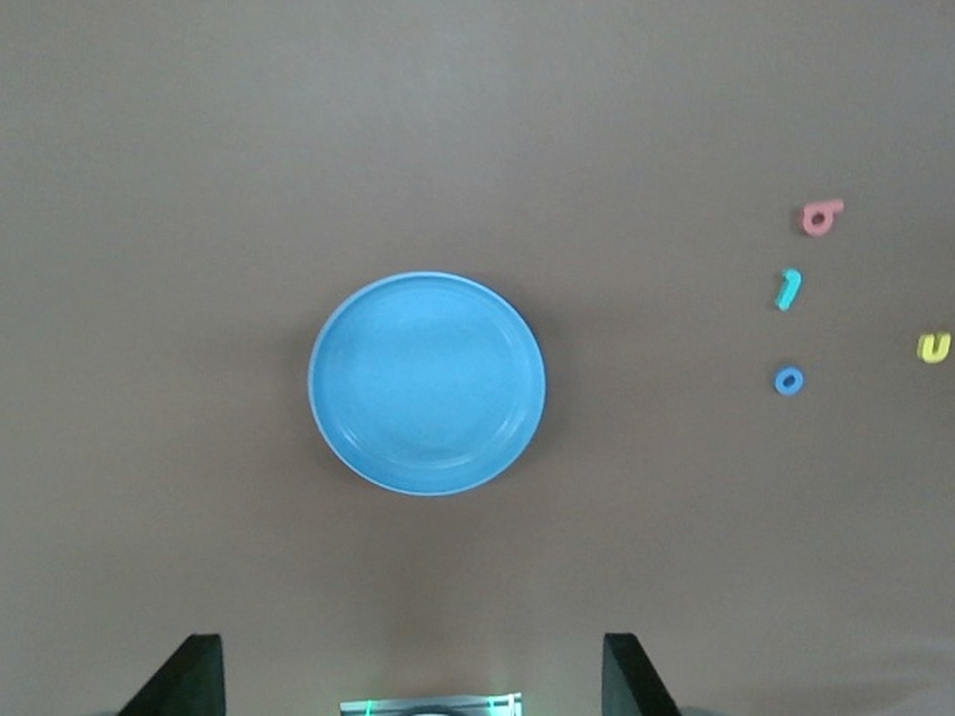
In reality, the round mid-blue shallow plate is 0.197m wide.
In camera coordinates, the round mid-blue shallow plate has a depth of 0.559m.
